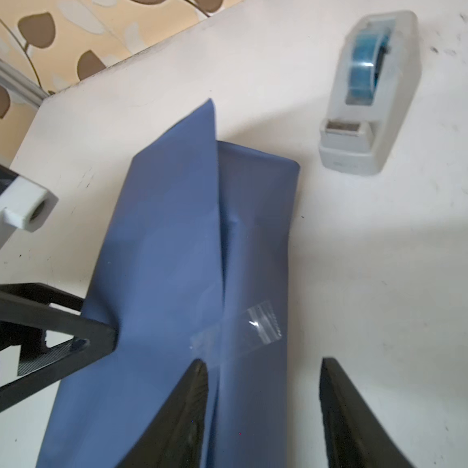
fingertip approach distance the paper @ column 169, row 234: 9.8 cm
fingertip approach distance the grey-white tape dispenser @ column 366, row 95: 16.7 cm
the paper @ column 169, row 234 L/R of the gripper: Left
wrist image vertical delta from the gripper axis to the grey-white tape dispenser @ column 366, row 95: Up by 7.4 cm
